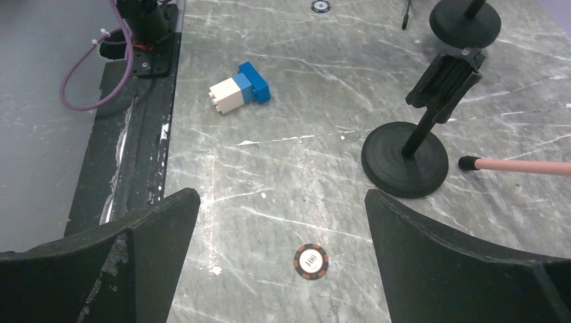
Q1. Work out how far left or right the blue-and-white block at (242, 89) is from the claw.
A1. left 6.8 cm

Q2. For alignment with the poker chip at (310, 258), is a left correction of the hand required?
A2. no

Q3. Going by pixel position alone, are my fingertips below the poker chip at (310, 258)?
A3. no

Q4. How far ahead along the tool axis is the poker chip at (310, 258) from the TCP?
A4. 5.0 cm

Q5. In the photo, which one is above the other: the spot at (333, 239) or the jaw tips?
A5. the jaw tips

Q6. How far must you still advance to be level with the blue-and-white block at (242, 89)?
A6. 28.3 cm

